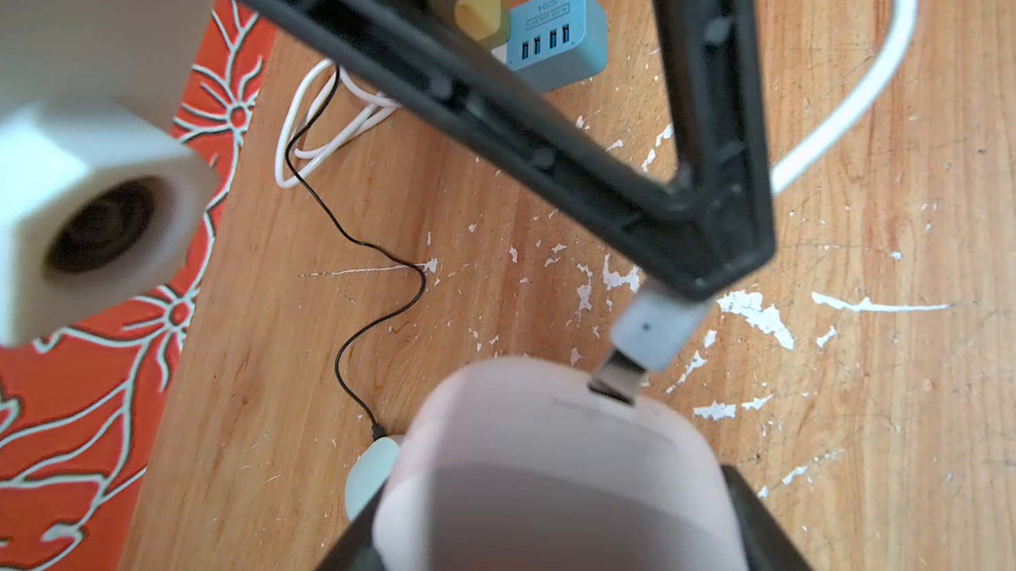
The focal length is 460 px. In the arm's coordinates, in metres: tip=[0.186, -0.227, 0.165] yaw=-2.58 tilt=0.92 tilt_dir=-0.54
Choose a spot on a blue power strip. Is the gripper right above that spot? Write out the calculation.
Blue power strip: pixel (558, 25)
Going straight down, the gripper lands at: (564, 490)
Gap right in the picture: about -0.072 m
Gap up in the picture: about 0.227 m
Picture right, in the arm's axes = (cos(yaw), sin(yaw)) = (cos(-2.58), sin(-2.58)) = (-0.846, -0.533)
Picture up, in the arm's axes = (-sin(yaw), cos(yaw)) = (0.533, -0.846)
Move = gap right * picture right + gap up * picture up = -0.072 * (-0.846, -0.533) + 0.227 * (0.533, -0.846) = (0.182, -0.154) m
Target = tip + move = (0.186, -0.227) + (0.182, -0.154) = (0.368, -0.381) m
Distance to move = sqrt(0.182^2 + (-0.154)^2) = 0.238 m
Lined up (within 0.02 m)? 0.238 >= 0.02, so no
